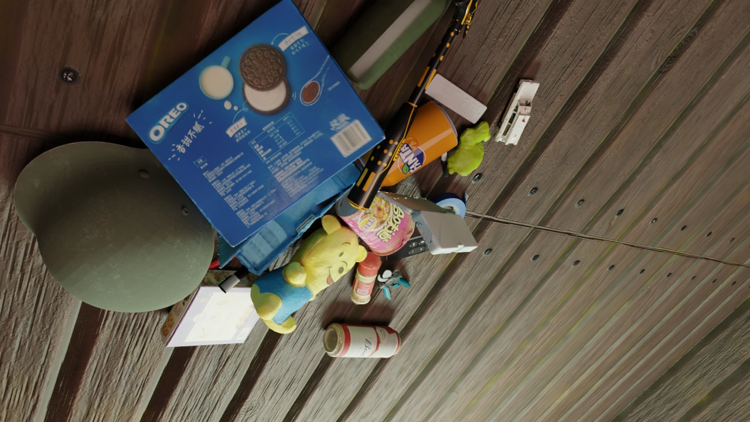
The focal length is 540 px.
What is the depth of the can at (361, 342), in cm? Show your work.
Opposite edges: (322, 340), (401, 343)
Real size across the view ≈ 16.4 cm
Size in the image = sqrt((401 - 322)^2 + (343 - 340)^2) = 79 px
Distance = focal length * real size / size in the image = 540 * 16.4 / 79 = 112.1 cm
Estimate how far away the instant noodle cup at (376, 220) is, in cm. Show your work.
Opposite edges: (350, 188), (403, 246)
Real size across the view ≈ 12.8 cm
Size in the image = sqrt((403 - 350)^2 + (246 - 188)^2) = 79 px
Distance = focal length * real size / size in the image = 540 * 12.8 / 79 = 87.5 cm
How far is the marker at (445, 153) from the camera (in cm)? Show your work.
Opposite edges: (444, 111), (444, 175)
Real size across the view ≈ 10.6 cm
Size in the image = 175 - 111 = 64 px
Distance = focal length * real size / size in the image = 540 * 10.6 / 64 = 89.4 cm
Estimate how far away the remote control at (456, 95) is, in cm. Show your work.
Opposite edges: (430, 82), (480, 116)
Real size across the view ≈ 9.5 cm
Size in the image = sqrt((480 - 430)^2 + (116 - 82)^2) = 60 px
Distance = focal length * real size / size in the image = 540 * 9.5 / 60 = 85.5 cm
